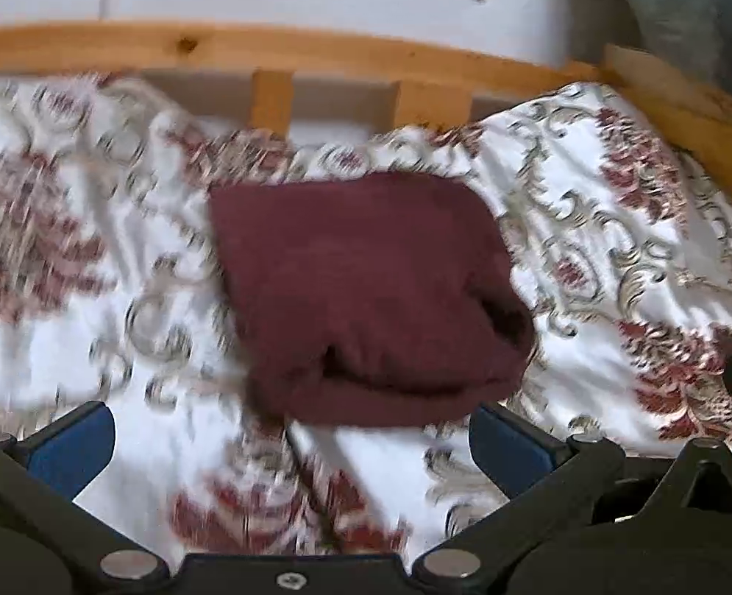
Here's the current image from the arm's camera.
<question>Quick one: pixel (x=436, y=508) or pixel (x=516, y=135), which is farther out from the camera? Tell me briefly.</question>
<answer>Probably pixel (x=516, y=135).</answer>
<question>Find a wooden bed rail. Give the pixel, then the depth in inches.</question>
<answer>(x=176, y=48), 22 inches</answer>
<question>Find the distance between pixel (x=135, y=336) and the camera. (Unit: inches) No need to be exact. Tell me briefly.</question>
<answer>Looks like 14 inches.</answer>
